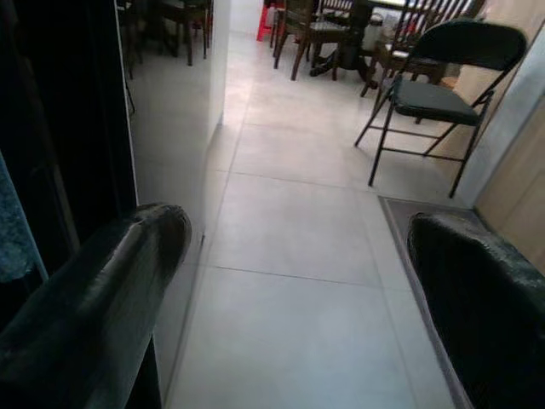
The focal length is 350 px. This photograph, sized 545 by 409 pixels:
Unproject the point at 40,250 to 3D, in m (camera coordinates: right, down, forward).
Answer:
(-0.187, 0.041, 0.281)

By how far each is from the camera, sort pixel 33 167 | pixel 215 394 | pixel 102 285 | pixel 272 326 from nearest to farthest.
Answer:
pixel 102 285
pixel 33 167
pixel 215 394
pixel 272 326

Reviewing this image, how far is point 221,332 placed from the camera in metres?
0.901

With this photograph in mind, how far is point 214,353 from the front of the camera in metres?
0.856

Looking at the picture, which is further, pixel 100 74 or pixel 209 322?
pixel 209 322

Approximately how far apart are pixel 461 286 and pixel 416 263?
0.071 ft

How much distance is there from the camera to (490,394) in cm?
6.9

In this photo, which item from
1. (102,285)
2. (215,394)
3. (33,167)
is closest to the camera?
(102,285)

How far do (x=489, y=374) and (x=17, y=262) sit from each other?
0.331m

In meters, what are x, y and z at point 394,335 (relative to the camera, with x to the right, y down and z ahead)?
(0.360, 0.381, 0.967)

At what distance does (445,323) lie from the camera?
83 millimetres

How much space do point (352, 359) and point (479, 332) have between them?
0.924 m

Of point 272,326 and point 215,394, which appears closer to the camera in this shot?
point 215,394

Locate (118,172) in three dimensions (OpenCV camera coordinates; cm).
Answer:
(-13.2, -2.6, 30.2)

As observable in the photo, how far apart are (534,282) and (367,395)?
90.6 centimetres

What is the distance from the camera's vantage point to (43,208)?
262 millimetres

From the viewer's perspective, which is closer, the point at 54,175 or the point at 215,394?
the point at 54,175

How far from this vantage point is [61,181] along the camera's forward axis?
264 millimetres

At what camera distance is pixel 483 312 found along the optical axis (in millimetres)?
71

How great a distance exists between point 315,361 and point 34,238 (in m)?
0.775

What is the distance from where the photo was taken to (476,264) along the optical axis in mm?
73

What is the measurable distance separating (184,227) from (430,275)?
0.071 m

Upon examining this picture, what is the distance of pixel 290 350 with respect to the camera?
2.911 ft
